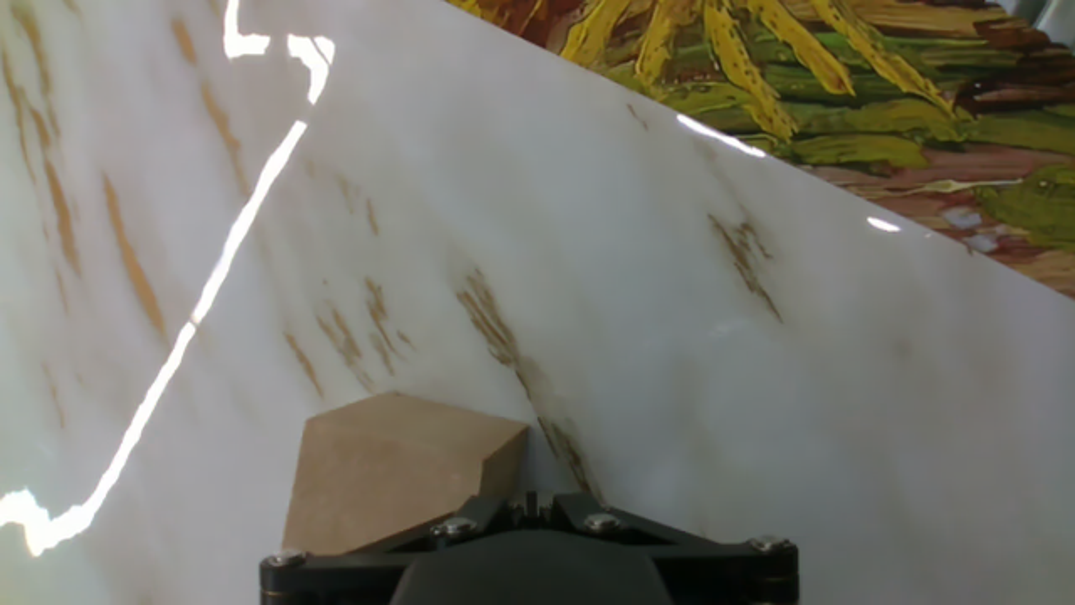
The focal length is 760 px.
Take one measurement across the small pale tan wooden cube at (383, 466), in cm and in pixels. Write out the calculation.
True size ≈ 8.1 cm
Edge pixels: (293, 496), (516, 422)
Size in the image = √((516 − 293)² + (496 − 422)²) = 235 px
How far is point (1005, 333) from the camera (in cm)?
25.3
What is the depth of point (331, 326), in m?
0.299
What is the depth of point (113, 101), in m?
0.316
